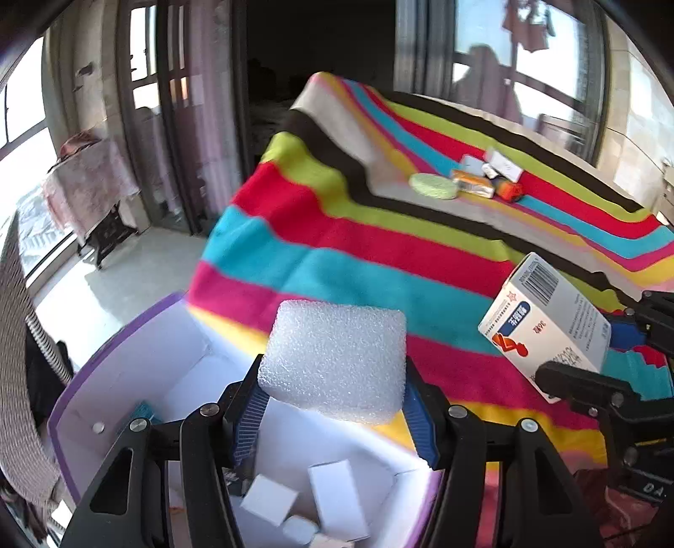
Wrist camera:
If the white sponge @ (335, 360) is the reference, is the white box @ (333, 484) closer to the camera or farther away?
farther

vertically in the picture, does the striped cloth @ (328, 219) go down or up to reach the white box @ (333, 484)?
down

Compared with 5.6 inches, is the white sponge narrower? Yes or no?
yes

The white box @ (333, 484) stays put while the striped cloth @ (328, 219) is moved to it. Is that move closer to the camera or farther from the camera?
closer

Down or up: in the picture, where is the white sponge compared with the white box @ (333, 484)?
up

